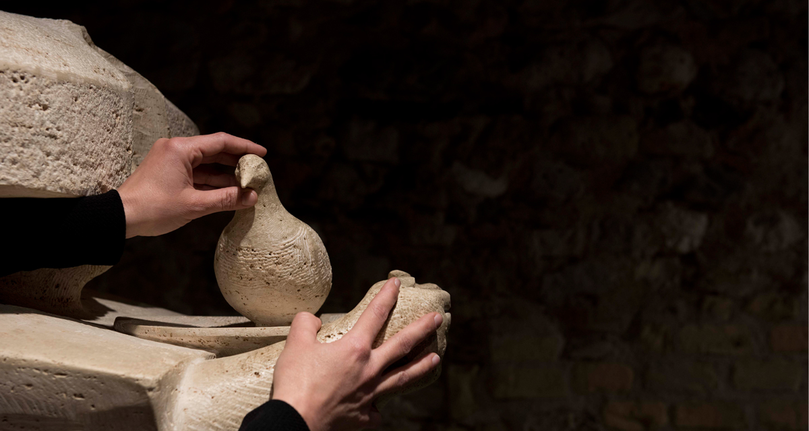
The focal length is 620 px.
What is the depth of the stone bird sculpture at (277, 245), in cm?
96.0
